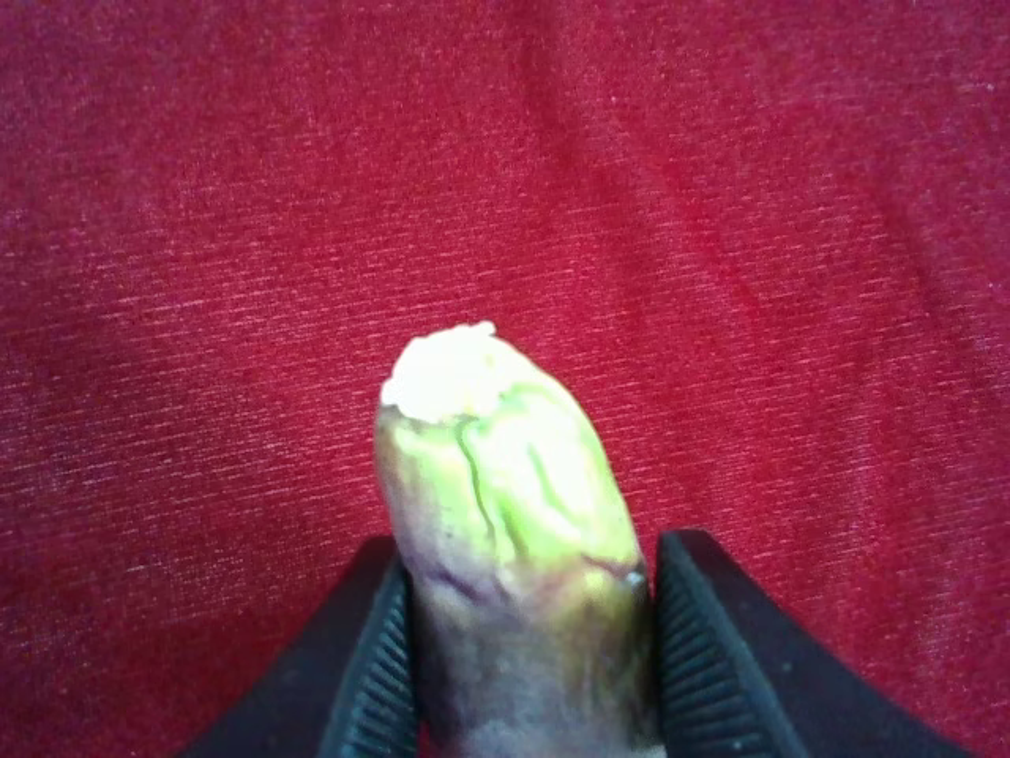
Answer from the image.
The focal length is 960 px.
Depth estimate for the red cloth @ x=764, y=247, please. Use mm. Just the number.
219
